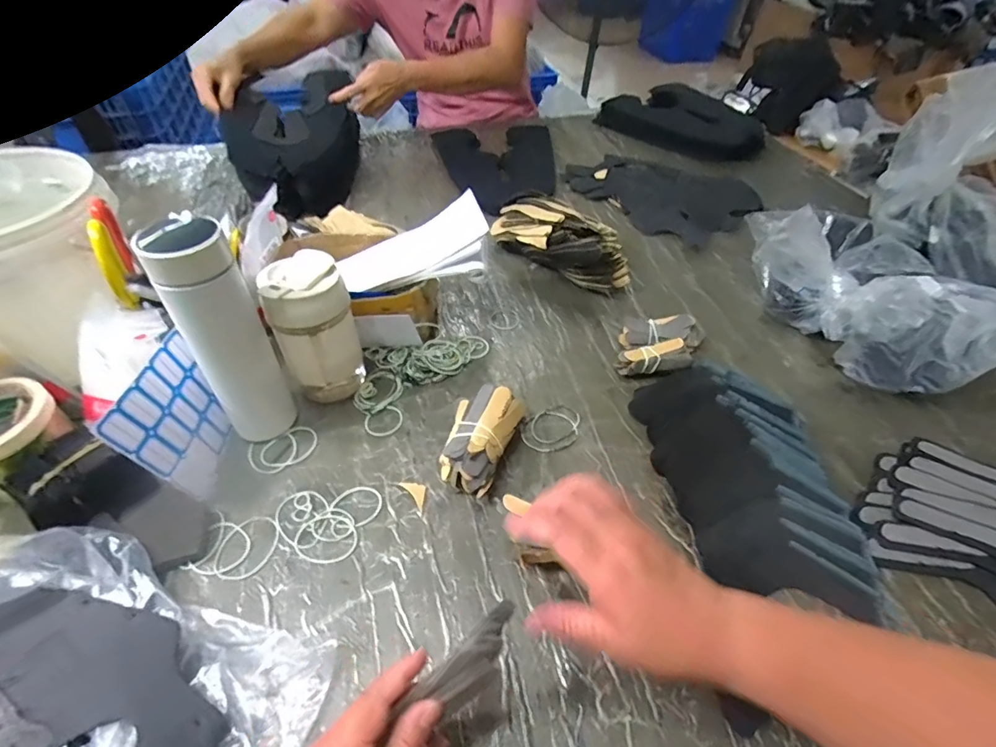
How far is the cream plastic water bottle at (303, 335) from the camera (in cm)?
52.0
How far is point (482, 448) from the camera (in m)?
0.474
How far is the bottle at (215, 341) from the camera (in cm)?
45.3
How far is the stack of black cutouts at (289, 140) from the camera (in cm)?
86.8
